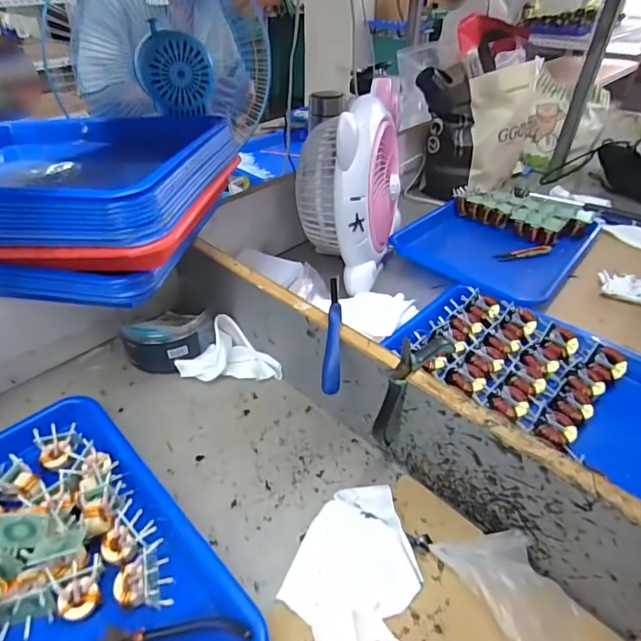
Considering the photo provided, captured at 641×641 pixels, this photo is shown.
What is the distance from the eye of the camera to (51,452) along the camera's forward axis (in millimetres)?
442

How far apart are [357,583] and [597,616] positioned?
181 mm

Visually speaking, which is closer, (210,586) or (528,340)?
(210,586)

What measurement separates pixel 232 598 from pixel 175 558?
6.8 cm

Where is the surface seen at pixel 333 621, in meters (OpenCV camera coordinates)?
(0.009, 0.228, 0.355)

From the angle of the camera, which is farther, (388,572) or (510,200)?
(510,200)

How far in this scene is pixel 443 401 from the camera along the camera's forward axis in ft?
1.23

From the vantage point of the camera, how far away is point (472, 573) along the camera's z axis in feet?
1.22

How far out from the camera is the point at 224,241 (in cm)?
65.4

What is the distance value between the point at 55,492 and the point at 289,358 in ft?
0.87

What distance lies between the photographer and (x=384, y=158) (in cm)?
62.6

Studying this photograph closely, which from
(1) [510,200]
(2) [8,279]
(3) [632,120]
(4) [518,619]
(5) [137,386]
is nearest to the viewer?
(4) [518,619]

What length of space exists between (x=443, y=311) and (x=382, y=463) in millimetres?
232

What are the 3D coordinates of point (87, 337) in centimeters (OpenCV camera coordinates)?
(-30.3, 2.2, 57.7)

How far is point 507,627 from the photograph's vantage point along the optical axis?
0.34m

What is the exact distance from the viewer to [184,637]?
1.121 ft

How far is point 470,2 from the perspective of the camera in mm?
2185

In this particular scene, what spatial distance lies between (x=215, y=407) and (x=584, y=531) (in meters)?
0.36

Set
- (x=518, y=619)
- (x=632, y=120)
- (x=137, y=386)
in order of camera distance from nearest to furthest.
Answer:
(x=518, y=619)
(x=137, y=386)
(x=632, y=120)

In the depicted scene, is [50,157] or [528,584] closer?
[528,584]

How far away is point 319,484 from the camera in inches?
17.69

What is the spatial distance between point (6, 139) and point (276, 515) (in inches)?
22.69

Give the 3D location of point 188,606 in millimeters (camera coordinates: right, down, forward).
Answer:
(-104, 223, 360)
